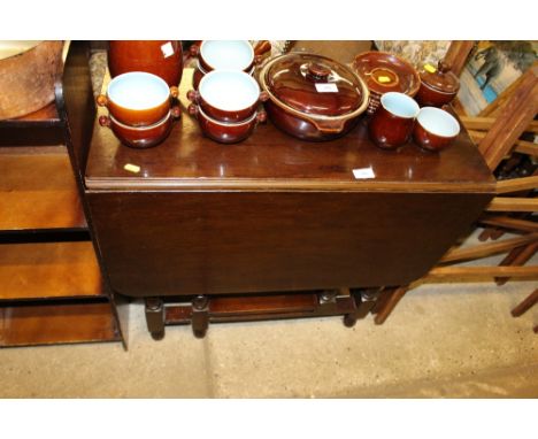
Give me the depth of the wooden tabletop at (x=282, y=162).
=> 1.38 m
How far is the point at (x=79, y=352) from me, looking through this camera?
=> 1.84 m
I'd like the distance from the camera to the stoneware bowl at (x=138, y=99).
=> 1.36 m
Give me the depth of the red-brown ceramic vessel at (x=313, y=95).
=> 1.38 m
